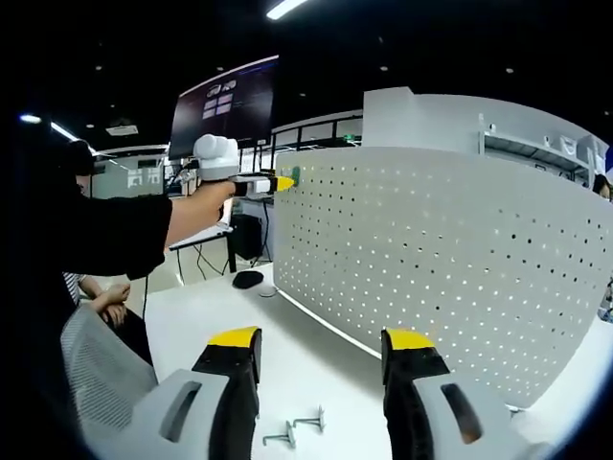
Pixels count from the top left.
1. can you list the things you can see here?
there's a white pegboard, a white table, two small metal hooks, a dark screen, a mesh chair, a person's arm, a hand-held device and gripper fingers with yellow tips.
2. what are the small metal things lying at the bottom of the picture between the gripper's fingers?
they look like two metal pegboard hooks.
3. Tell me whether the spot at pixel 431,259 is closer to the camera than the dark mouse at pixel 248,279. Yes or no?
Yes
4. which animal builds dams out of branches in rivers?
a beaver
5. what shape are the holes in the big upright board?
the holes are round.
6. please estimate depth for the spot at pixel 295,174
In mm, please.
428
